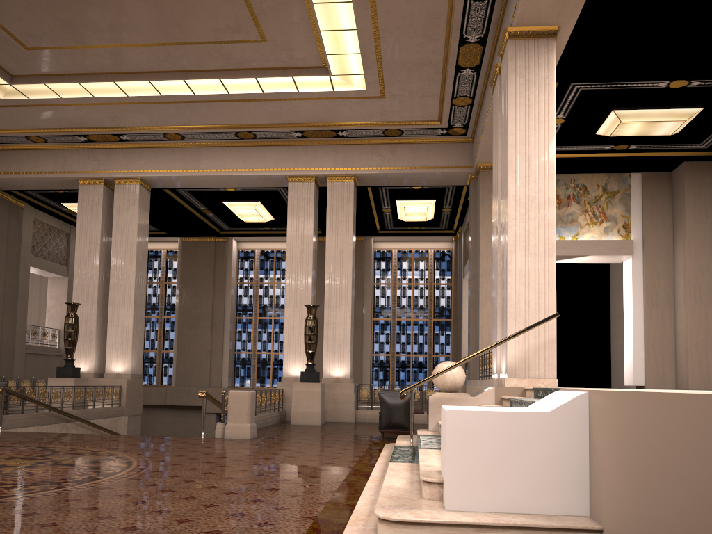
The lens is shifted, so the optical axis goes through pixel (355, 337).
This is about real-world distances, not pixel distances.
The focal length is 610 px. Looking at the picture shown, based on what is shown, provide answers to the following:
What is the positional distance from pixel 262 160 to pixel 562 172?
7671mm

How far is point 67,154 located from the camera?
16.5 m

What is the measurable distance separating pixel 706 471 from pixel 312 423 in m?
11.8

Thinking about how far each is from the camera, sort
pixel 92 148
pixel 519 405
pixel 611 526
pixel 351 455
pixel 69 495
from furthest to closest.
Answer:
pixel 92 148, pixel 351 455, pixel 519 405, pixel 69 495, pixel 611 526

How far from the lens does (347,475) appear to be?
6.47 metres

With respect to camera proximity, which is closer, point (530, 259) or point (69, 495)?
point (69, 495)

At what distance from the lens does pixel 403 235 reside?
22329 mm

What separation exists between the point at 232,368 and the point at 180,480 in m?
17.6

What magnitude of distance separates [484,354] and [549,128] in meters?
5.51

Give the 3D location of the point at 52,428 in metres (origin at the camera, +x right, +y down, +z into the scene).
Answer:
(-6.24, 1.88, 12.59)

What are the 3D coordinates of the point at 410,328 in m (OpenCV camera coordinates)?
(2.04, -0.33, 22.85)

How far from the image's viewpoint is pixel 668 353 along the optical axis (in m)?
14.8

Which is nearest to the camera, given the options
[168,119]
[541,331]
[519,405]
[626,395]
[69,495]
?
[626,395]

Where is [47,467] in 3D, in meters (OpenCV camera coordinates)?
(-3.36, 1.42, 6.68)

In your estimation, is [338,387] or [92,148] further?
[92,148]

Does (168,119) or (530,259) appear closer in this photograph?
(530,259)

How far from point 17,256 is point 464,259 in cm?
1404

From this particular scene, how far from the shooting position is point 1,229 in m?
18.0

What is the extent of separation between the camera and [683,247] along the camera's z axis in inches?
569

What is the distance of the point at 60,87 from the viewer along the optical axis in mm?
13429

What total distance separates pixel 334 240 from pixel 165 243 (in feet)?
35.2

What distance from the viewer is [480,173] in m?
14.9

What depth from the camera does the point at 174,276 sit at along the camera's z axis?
23.9m
